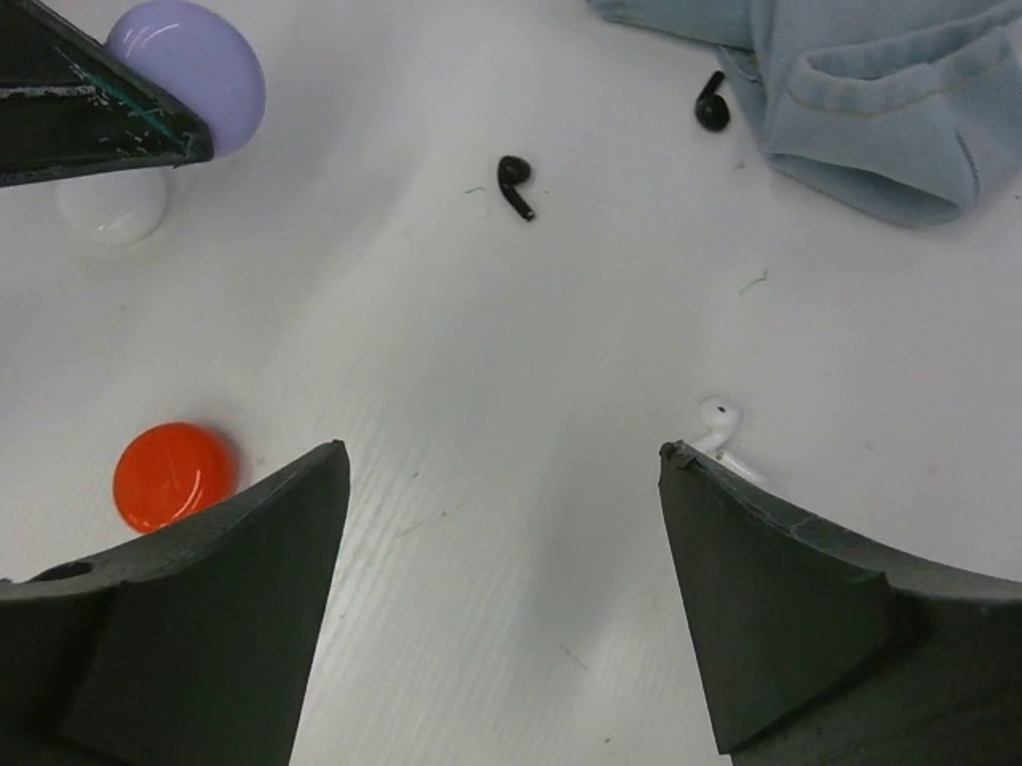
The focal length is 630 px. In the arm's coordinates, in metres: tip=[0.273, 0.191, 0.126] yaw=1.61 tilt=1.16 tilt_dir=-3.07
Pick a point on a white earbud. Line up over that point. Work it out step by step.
White earbud: pixel (719, 414)
Going straight down, the gripper lands at: (525, 499)
Offset right in the picture ≈ 0.081 m
Offset up in the picture ≈ 0.033 m
Picture right, in the arm's axes = (cos(yaw), sin(yaw)) = (cos(1.61), sin(1.61)) = (-0.039, 0.999)
Picture up, in the arm's axes = (-sin(yaw), cos(yaw)) = (-0.999, -0.039)
Move = offset right × picture right + offset up × picture up = 0.081 × (-0.039, 0.999) + 0.033 × (-0.999, -0.039) = (-0.036, 0.080) m
Target = tip + move = (0.273, 0.191) + (-0.036, 0.080) = (0.237, 0.271) m
Distance to move = √((-0.036)² + 0.080²) = 0.088 m
Lined up before moving (within 0.02 m)? 0.088 ≥ 0.02, so no
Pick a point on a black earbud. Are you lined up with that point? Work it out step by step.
Black earbud: pixel (513, 171)
Going straight down, the gripper lands at: (525, 499)
Offset right in the picture ≈ -0.003 m
Offset up in the picture ≈ 0.148 m
Picture right, in the arm's axes = (cos(yaw), sin(yaw)) = (cos(1.61), sin(1.61)) = (-0.039, 0.999)
Picture up, in the arm's axes = (-sin(yaw), cos(yaw)) = (-0.999, -0.039)
Move = offset right × picture right + offset up × picture up = -0.003 × (-0.039, 0.999) + 0.148 × (-0.999, -0.039) = (-0.148, -0.009) m
Target = tip + move = (0.273, 0.191) + (-0.148, -0.009) = (0.125, 0.182) m
Distance to move = √((-0.148)² + (-0.009)²) = 0.148 m
Lined up (within 0.02 m)? 0.148 ≥ 0.02, so no
